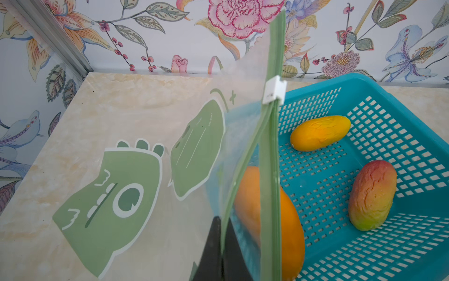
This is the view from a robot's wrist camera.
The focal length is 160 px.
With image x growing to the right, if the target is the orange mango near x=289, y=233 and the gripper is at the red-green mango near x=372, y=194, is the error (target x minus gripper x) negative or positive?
Negative.
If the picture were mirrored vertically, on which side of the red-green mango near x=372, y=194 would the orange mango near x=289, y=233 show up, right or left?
Left.
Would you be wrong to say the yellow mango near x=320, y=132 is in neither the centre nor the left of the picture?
No.
